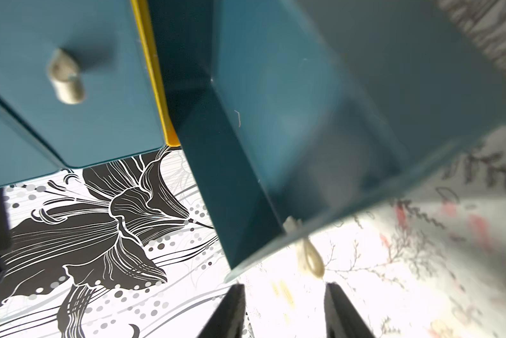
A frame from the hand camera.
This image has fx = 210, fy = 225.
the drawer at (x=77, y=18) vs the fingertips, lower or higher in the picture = higher
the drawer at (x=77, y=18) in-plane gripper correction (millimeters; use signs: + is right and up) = -99, 104
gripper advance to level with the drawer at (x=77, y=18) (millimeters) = 57
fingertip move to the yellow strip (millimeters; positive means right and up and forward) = -82, 91, 81
